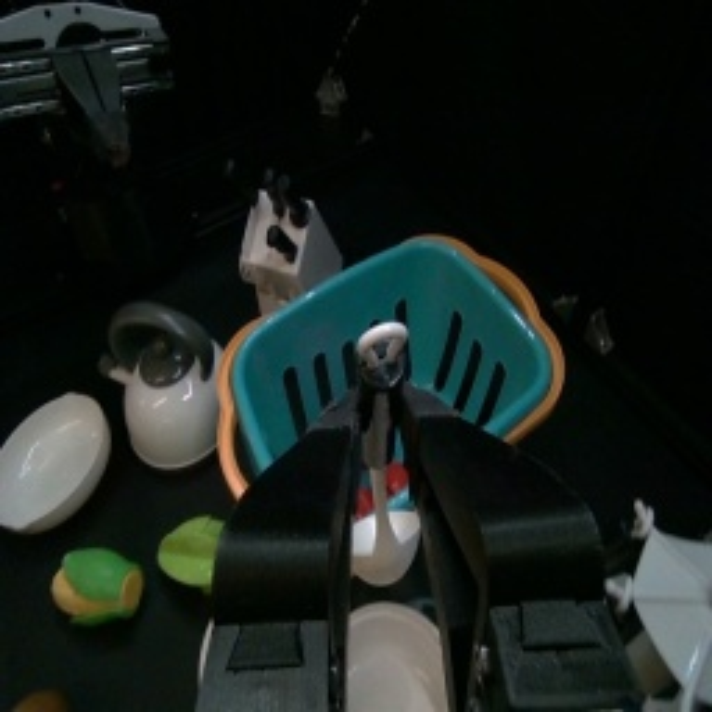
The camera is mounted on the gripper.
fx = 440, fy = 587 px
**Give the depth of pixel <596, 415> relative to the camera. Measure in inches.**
19.1 in

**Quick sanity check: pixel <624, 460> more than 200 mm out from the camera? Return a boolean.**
true

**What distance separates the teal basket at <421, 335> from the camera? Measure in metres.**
0.487 m

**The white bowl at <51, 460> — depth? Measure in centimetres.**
46.5 cm

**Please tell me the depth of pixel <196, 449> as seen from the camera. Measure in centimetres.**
45.6 cm

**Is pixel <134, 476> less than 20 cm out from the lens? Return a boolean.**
false

